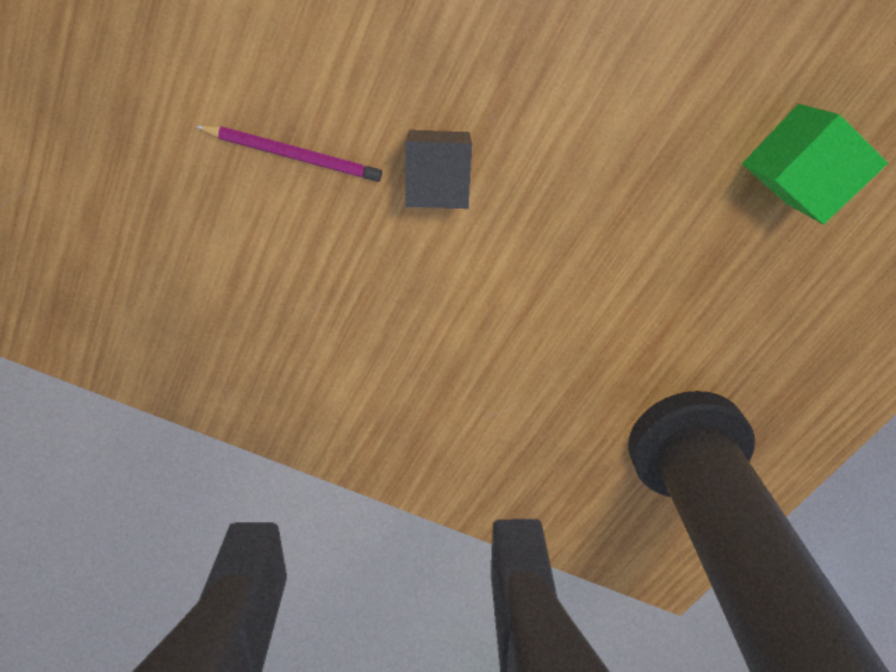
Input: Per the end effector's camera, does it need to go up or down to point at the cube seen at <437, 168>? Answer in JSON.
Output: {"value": "up"}
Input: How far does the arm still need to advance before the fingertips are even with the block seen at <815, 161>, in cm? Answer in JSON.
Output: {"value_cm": 24.8}
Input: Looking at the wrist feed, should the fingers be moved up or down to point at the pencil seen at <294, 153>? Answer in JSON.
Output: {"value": "up"}
